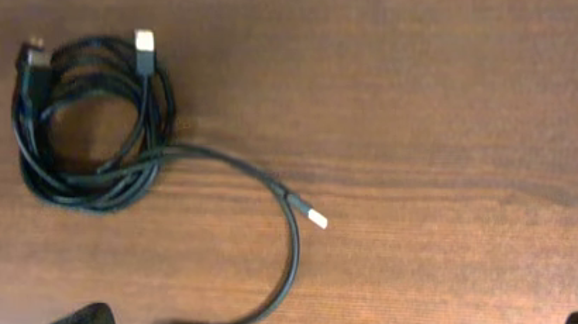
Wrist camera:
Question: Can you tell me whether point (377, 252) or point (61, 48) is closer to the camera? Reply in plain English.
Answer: Point (377, 252), I think.

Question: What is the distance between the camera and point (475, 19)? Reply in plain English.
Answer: About 0.352 m.

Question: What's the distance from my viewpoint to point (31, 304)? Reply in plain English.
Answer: Looks like 0.372 m.

